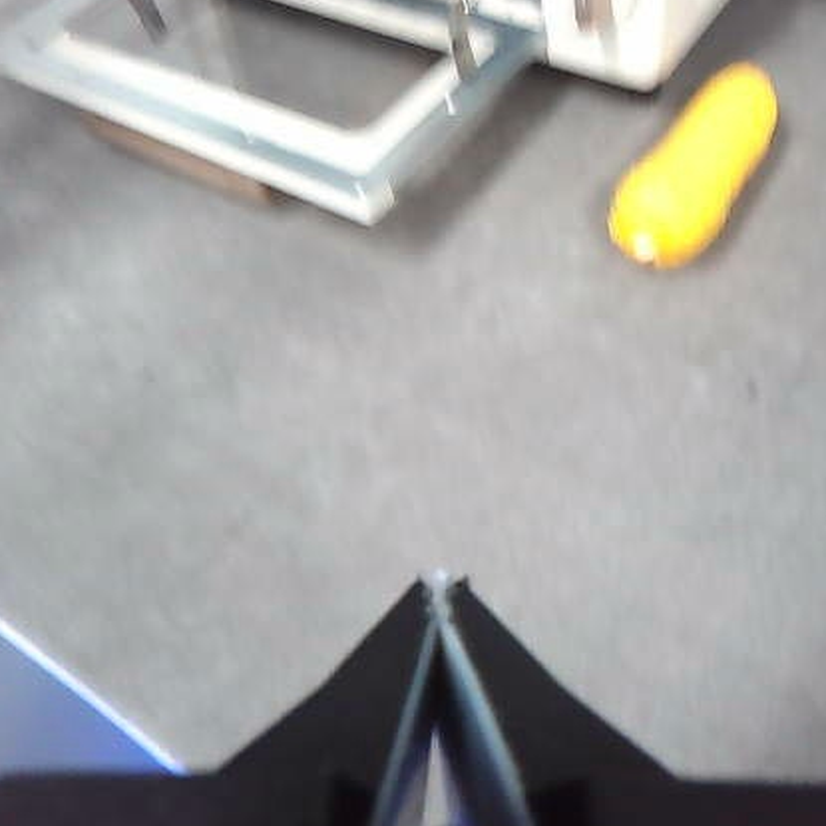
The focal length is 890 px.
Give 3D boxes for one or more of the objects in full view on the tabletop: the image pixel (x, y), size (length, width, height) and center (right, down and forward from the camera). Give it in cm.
yellow squash: [677, 200], [12.3, 4.5, 3.9], [13.8, -11.4, 42.6] cm

